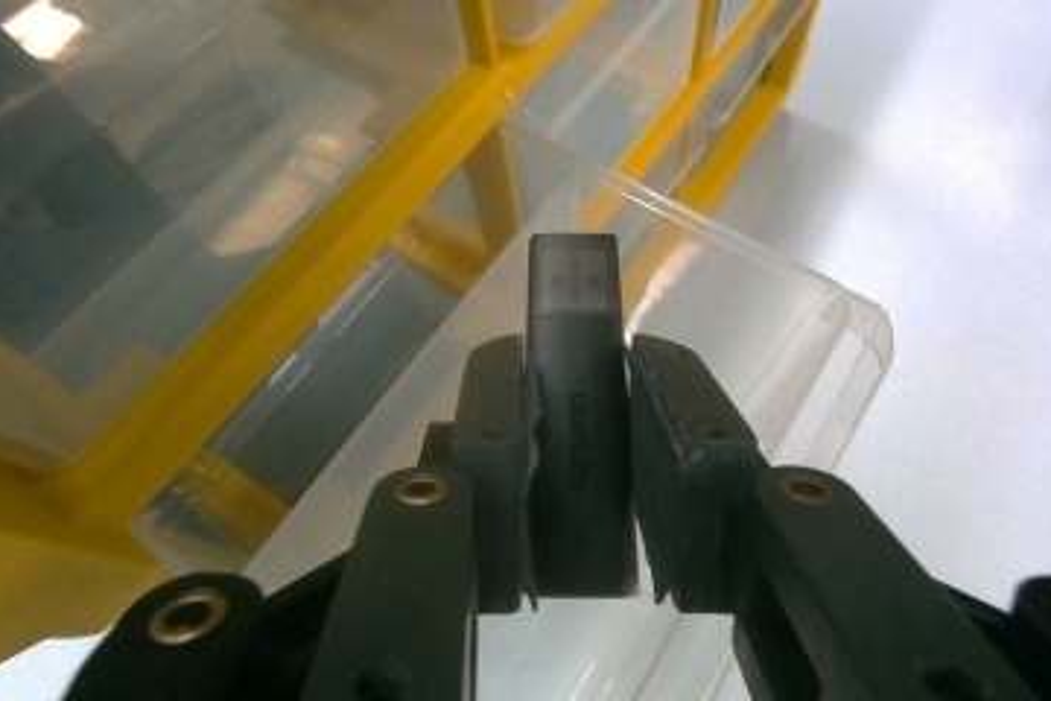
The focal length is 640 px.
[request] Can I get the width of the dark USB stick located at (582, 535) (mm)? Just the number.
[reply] 12
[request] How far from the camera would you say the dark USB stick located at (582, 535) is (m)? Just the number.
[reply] 0.084
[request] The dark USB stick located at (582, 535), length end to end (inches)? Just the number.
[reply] 2.1
